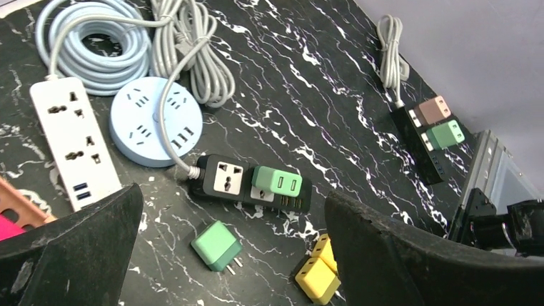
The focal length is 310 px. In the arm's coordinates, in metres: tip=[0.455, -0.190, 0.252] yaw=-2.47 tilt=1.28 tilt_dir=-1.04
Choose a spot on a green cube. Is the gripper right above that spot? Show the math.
Green cube: pixel (280, 182)
Going straight down, the gripper lands at: (146, 241)
Offset right in the image ≈ 0.122 m
Offset up in the image ≈ 0.060 m
Image right, in the arm's axes = (cos(yaw), sin(yaw)) = (cos(-2.47), sin(-2.47)) = (-0.783, -0.622)
Image up, in the arm's axes = (-sin(yaw), cos(yaw)) = (0.622, -0.783)
Move = offset right × image right + offset up × image up = 0.122 × (-0.783, -0.622) + 0.060 × (0.622, -0.783) = (-0.058, -0.123) m
Goal = tip + move = (0.455, -0.190) + (-0.058, -0.123) = (0.397, -0.313) m
Distance to move = √((-0.058)² + (-0.123)²) = 0.136 m
Lined up (within 0.02 m)? 0.136 ≥ 0.02, so no
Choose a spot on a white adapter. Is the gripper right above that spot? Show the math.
White adapter: pixel (133, 121)
Going straight down, the gripper lands at: (146, 241)
Offset right in the image ≈ -0.034 m
Offset up in the image ≈ 0.127 m
Image right, in the arm's axes = (cos(yaw), sin(yaw)) = (cos(-2.47), sin(-2.47)) = (-0.783, -0.622)
Image up, in the arm's axes = (-sin(yaw), cos(yaw)) = (0.622, -0.783)
Move = offset right × image right + offset up × image up = -0.034 × (-0.783, -0.622) + 0.127 × (0.622, -0.783) = (0.106, -0.078) m
Goal = tip + move = (0.455, -0.190) + (0.106, -0.078) = (0.561, -0.268) m
Distance to move = √(0.106² + (-0.078)²) = 0.132 m
Lined up (within 0.02 m)? 0.132 ≥ 0.02, so no
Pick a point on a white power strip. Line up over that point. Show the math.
White power strip: pixel (59, 97)
Going straight down, the gripper lands at: (146, 241)
Offset right in the image ≈ -0.110 m
Offset up in the image ≈ 0.131 m
Image right, in the arm's axes = (cos(yaw), sin(yaw)) = (cos(-2.47), sin(-2.47)) = (-0.783, -0.622)
Image up, in the arm's axes = (-sin(yaw), cos(yaw)) = (0.622, -0.783)
Move = offset right × image right + offset up × image up = -0.110 × (-0.783, -0.622) + 0.131 × (0.622, -0.783) = (0.168, -0.034) m
Goal = tip + move = (0.455, -0.190) + (0.168, -0.034) = (0.623, -0.224) m
Distance to move = √(0.168² + (-0.034)²) = 0.171 m
Lined up before moving (within 0.02 m)? 0.171 ≥ 0.02, so no
